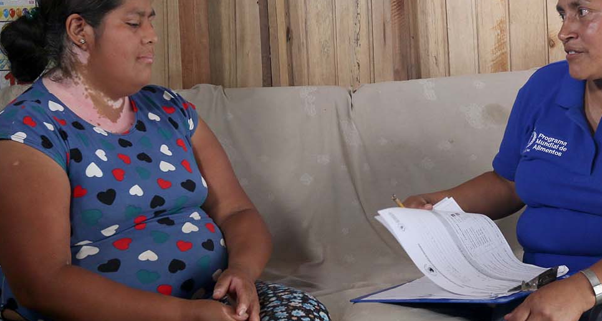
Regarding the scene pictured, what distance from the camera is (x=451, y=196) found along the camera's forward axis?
162 centimetres

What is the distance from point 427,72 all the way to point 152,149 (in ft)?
4.27

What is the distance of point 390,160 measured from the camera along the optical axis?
6.97 feet

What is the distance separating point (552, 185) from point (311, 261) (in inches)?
31.6

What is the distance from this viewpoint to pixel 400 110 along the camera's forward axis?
216 cm

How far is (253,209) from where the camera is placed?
1.67 meters

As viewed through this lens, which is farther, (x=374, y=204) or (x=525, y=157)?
(x=374, y=204)

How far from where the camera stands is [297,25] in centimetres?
265

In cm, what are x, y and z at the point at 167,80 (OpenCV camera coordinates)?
(-47, -29, 276)

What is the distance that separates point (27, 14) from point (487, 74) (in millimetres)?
1241

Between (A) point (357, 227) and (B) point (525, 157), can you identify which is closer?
(B) point (525, 157)

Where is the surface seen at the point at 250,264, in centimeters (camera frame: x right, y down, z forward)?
(-9, 20, 148)

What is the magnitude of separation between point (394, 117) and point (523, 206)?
1.81ft

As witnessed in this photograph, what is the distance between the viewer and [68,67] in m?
1.51

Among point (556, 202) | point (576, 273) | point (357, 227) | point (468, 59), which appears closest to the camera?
point (576, 273)

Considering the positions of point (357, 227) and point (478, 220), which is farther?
point (357, 227)

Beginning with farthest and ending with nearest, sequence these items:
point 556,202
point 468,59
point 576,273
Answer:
1. point 468,59
2. point 556,202
3. point 576,273

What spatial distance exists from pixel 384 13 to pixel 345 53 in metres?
0.19

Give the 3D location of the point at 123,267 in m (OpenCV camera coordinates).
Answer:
(-0.31, 0.19, 1.38)

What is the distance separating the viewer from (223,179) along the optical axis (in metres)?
1.68

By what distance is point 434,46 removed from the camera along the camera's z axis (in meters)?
2.56

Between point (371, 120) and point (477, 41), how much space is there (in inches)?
23.8

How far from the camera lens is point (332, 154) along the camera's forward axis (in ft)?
7.10
